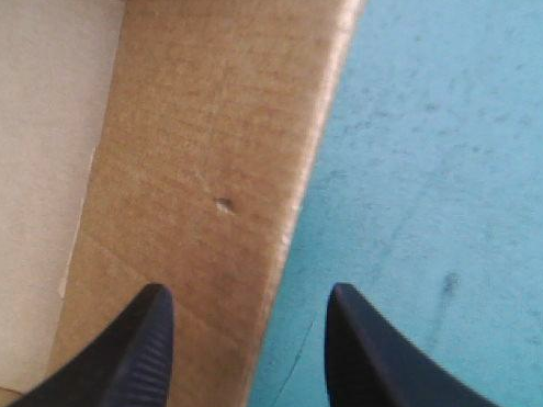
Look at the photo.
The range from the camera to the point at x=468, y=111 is 9.1 inches.
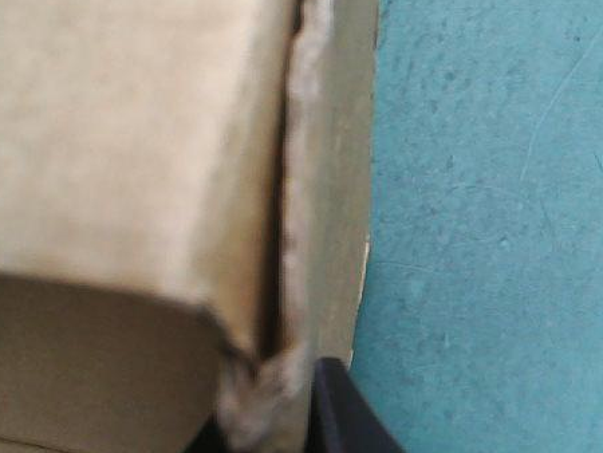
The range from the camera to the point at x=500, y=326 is 9.5 inches.
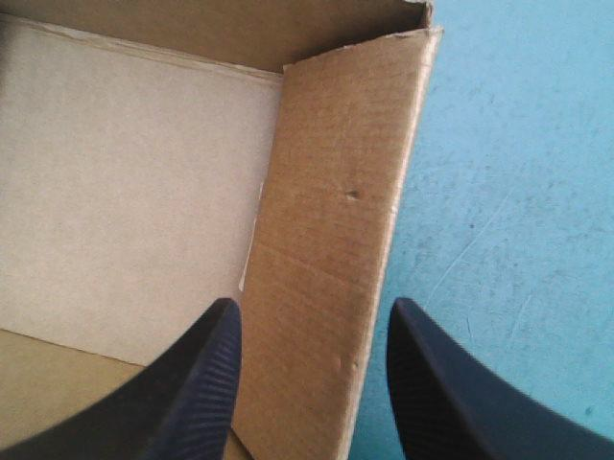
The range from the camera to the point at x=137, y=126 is 10.6 inches.
